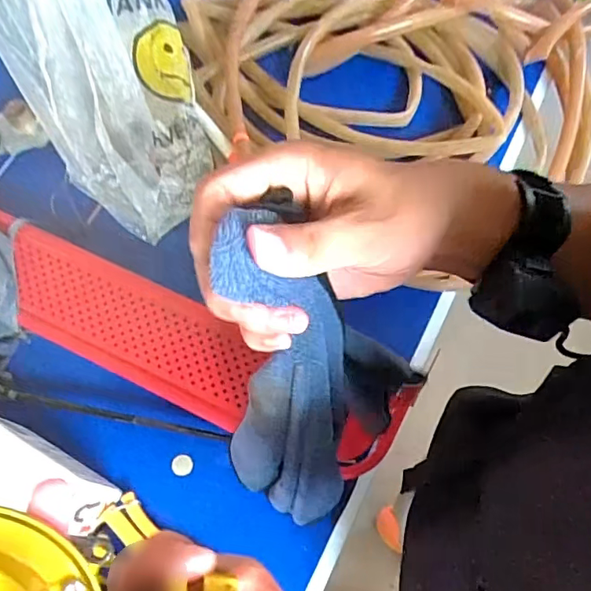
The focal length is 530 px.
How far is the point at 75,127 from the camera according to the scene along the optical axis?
2.798ft

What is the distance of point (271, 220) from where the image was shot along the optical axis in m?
0.23

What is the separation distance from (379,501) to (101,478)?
87.6 centimetres

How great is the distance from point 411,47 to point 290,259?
0.88 metres

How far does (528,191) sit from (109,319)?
0.62m

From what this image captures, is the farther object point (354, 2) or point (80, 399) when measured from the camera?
point (354, 2)

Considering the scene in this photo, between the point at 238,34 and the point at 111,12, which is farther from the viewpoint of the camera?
the point at 238,34

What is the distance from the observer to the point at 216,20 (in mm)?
1095

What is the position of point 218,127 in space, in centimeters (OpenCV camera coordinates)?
(-12.0, -25.8, 92.3)

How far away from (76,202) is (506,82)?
73.3cm

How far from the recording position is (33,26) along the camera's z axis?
847mm

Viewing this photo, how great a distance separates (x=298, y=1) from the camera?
1134 mm

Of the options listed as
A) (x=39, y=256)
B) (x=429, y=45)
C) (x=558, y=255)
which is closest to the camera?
(x=558, y=255)

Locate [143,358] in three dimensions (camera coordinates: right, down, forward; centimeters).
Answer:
(-20.8, 9.1, 74.4)

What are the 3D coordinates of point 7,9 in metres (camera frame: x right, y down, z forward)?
(-0.394, -0.383, 0.847)

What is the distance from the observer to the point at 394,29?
0.98 meters

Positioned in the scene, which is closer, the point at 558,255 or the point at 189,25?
the point at 558,255

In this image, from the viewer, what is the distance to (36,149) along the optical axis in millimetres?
982

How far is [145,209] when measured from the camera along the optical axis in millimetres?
844

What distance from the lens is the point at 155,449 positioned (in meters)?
0.71

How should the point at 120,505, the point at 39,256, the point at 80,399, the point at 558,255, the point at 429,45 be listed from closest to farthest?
1. the point at 558,255
2. the point at 120,505
3. the point at 80,399
4. the point at 39,256
5. the point at 429,45

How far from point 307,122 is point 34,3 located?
408 mm

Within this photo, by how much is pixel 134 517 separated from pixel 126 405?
151mm
